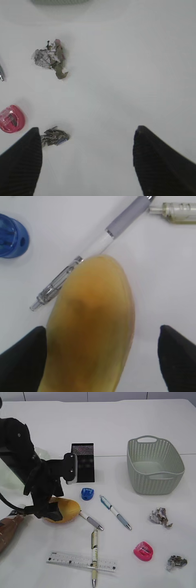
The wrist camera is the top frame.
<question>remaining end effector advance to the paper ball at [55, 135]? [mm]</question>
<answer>149 mm.</answer>
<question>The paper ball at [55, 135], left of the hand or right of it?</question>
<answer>Left.</answer>
